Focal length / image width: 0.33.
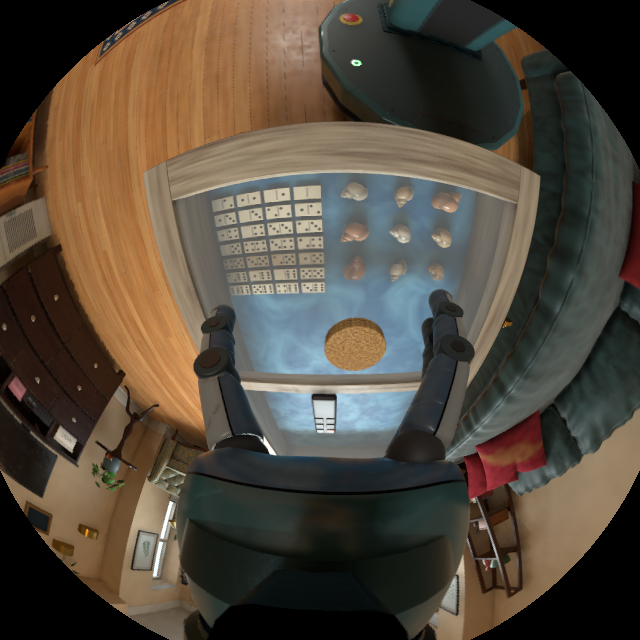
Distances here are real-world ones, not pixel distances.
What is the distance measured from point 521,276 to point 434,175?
243 millimetres

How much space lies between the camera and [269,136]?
16.5cm

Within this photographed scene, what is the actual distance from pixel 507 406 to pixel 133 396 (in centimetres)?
294.5

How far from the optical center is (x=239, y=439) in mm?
53

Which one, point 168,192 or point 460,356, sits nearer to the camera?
point 460,356

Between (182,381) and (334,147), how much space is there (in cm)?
154.6

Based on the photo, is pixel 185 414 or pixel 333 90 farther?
pixel 185 414

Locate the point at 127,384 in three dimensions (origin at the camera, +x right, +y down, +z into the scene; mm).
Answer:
(-1907, 639, 1431)

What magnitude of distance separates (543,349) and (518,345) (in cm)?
9.9

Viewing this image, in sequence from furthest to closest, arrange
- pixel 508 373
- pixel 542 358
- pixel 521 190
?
pixel 508 373
pixel 542 358
pixel 521 190

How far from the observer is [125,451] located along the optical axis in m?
1.34

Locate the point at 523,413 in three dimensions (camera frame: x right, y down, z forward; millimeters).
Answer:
(906, 416, 571)

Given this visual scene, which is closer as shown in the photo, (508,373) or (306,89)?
(306,89)

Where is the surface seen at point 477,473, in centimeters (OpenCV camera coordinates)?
(89.7, 87.4, 74.9)

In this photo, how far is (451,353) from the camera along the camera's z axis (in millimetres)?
64

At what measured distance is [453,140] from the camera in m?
0.15

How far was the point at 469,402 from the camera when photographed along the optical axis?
76.0 cm

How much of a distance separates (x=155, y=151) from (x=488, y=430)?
5.773 ft

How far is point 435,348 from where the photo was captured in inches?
3.02

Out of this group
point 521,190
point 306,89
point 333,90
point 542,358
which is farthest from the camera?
point 542,358

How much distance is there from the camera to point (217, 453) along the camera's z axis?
4.1cm

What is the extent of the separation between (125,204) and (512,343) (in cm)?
162.7

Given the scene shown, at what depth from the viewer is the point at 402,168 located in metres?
0.18
